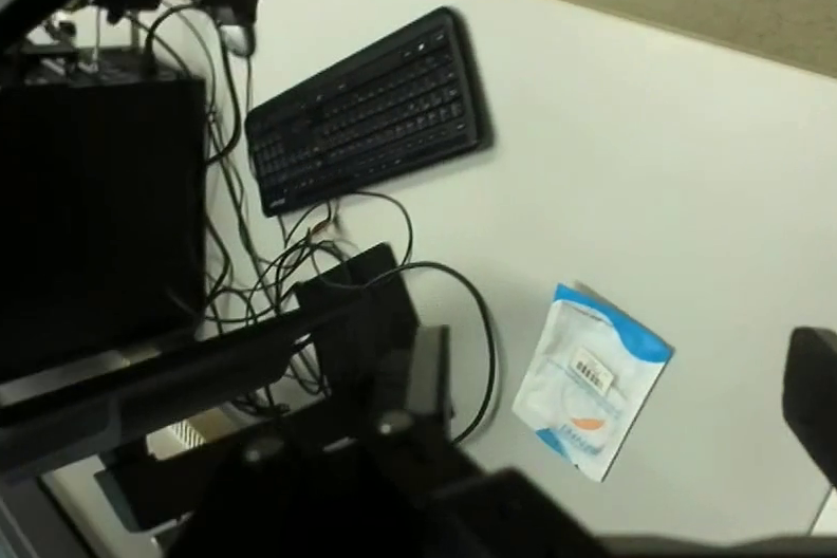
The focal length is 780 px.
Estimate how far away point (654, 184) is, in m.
0.709
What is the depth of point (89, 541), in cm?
105.3
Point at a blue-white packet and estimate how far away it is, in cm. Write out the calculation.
Position in the image: (592, 384)
Edge pixels: (533, 353), (640, 411)
Size in pixels = sqrt((640 - 533)**2 + (411 - 353)**2) = 122 px
True size ~ 13.5 cm
Depth = focal length * true size / size in pixels = 780 * 13.5 / 122 = 86.3 cm
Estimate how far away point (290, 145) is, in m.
1.068
